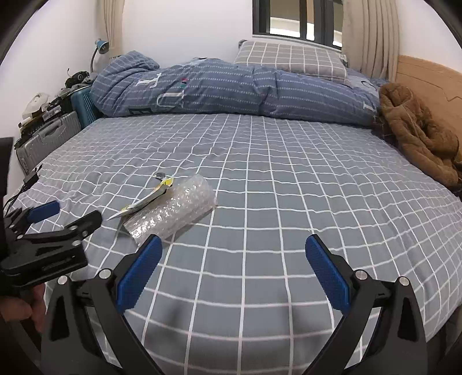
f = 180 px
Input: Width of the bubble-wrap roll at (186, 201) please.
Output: 0.051 metres
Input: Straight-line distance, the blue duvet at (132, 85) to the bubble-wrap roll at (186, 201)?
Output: 0.887 metres
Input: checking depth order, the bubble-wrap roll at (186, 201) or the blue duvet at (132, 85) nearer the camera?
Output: the bubble-wrap roll
